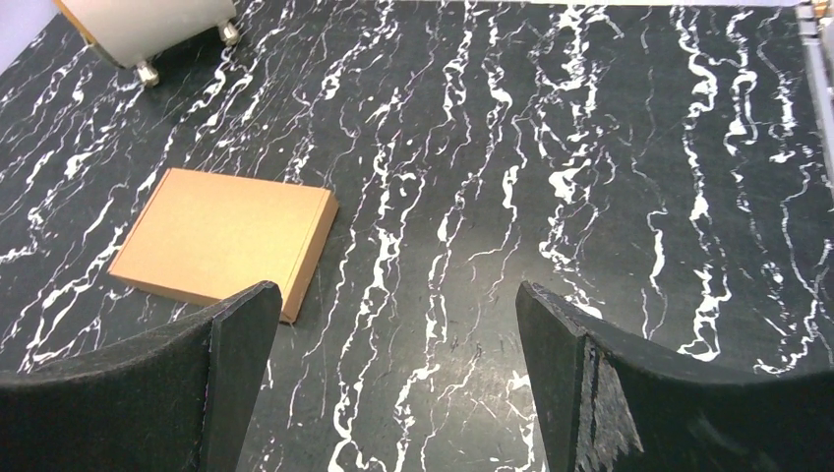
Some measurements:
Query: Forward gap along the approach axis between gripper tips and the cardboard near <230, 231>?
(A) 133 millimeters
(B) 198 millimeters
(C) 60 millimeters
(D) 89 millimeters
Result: B
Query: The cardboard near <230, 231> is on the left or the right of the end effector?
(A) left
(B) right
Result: A
